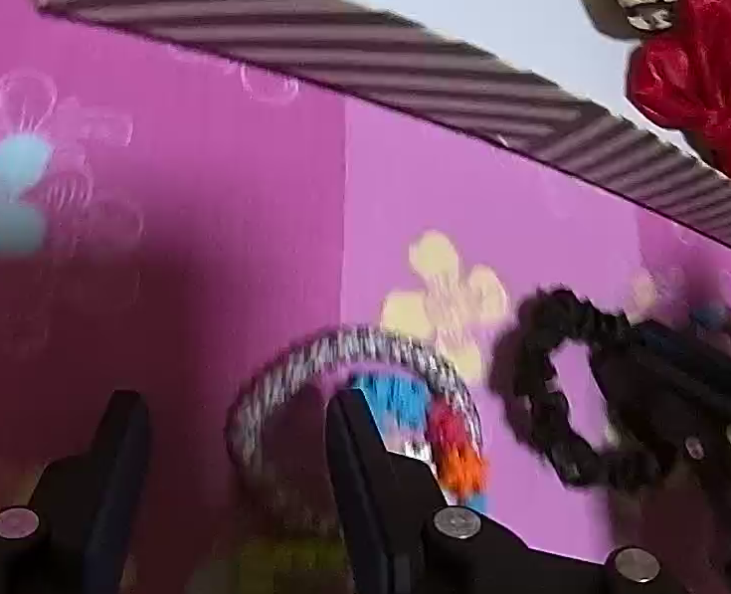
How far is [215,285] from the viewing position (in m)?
0.139

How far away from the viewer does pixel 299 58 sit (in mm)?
149

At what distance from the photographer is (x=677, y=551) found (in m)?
0.193

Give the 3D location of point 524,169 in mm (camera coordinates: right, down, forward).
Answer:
(52, -39, 189)

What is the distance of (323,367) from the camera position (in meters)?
0.144

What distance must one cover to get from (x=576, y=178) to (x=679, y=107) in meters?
0.075

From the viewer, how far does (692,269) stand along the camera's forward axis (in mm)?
223

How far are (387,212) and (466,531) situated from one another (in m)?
0.099

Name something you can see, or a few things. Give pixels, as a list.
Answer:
- silver beaded bangle (342, 369)

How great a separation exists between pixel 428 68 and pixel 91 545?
130 mm

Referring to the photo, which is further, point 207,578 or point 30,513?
point 207,578

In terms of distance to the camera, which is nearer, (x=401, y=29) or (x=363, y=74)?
(x=401, y=29)

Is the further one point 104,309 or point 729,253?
point 729,253

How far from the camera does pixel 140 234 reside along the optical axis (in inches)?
5.26

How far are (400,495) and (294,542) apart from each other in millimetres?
55

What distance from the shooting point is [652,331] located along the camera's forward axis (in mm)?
178

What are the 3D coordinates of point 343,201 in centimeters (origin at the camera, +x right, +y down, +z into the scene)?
(-0.6, -2.5, 15.9)

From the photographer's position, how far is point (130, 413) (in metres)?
0.102
